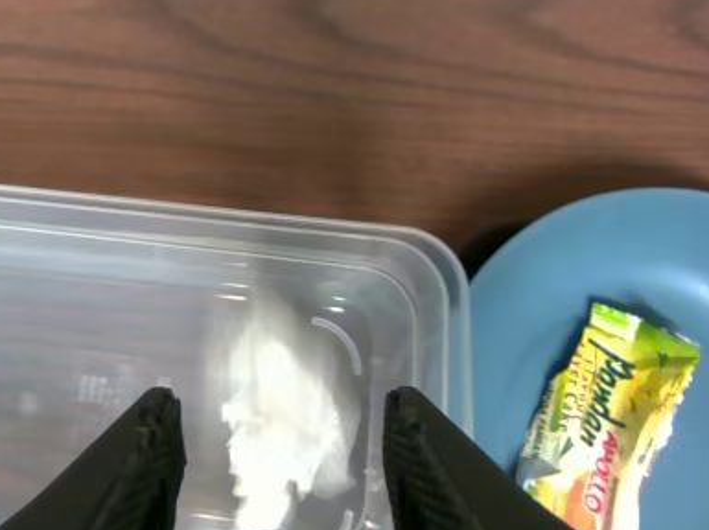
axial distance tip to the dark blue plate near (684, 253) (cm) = 15.2
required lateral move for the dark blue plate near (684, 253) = right
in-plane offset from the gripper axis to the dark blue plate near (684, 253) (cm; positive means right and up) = 17.7, -5.9
